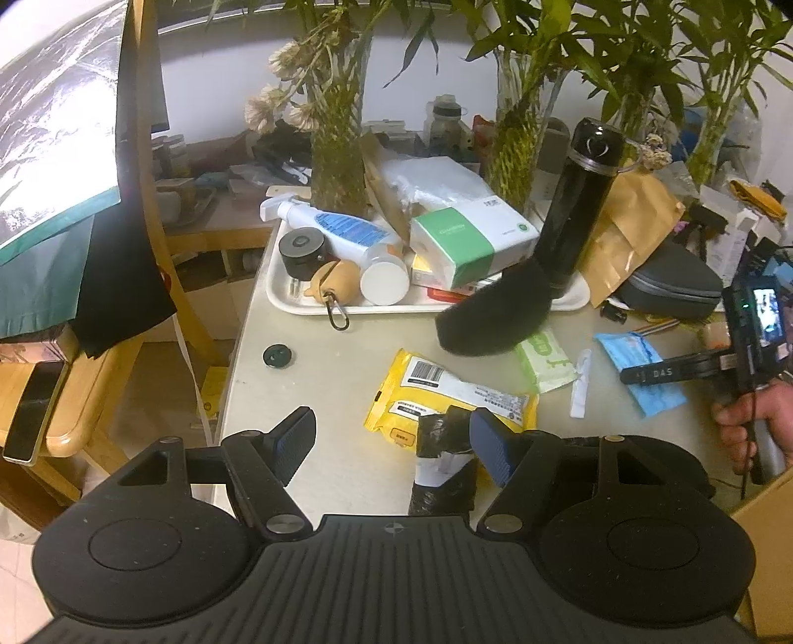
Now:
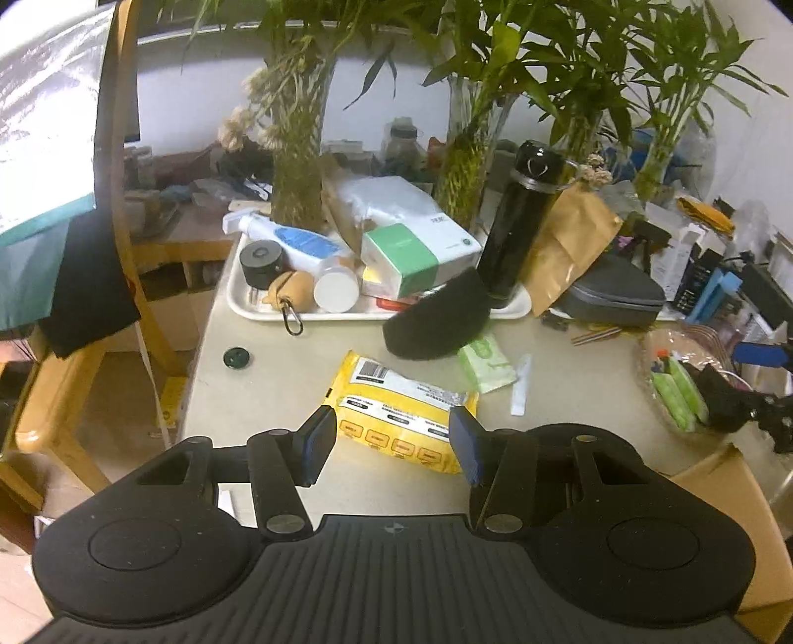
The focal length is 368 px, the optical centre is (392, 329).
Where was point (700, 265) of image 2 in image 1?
[755, 254]
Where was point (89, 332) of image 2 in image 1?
[122, 329]
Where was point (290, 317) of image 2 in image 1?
[335, 311]
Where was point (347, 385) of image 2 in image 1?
[397, 389]
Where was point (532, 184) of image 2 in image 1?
[592, 165]
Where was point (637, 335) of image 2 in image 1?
[694, 328]
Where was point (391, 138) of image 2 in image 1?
[434, 117]
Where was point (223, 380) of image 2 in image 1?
[264, 380]
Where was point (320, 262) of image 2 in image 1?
[366, 250]
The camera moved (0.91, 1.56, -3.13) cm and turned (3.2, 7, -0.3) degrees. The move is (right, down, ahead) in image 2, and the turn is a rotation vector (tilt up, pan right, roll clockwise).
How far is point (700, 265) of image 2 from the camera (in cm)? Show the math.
Same point in image 1: (755, 254)
Lens distortion: too large to triangulate
Depth by eye ~ 53.0 cm
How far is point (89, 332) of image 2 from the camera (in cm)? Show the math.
Same point in image 1: (122, 329)
Lens distortion: too large to triangulate
Depth by eye ~ 39.4 cm
